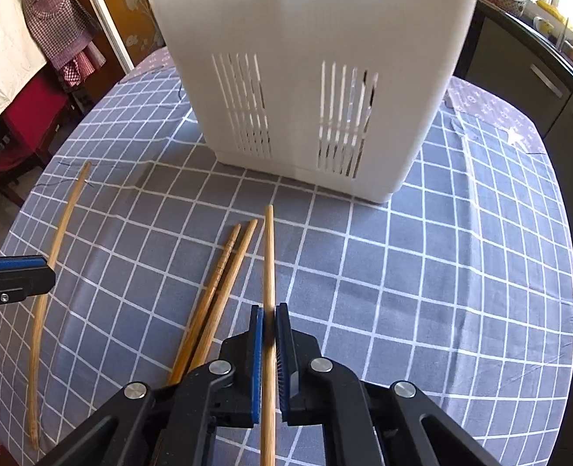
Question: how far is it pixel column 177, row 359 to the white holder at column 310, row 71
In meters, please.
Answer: ~0.162 m

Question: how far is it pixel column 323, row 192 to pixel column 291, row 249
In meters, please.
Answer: ~0.047 m

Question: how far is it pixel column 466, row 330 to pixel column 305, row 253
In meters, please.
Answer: ~0.117 m

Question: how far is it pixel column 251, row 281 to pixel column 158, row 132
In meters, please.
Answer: ~0.173 m

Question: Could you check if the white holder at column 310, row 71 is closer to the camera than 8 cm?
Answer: No.

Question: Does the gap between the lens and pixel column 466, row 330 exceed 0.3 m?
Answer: No.

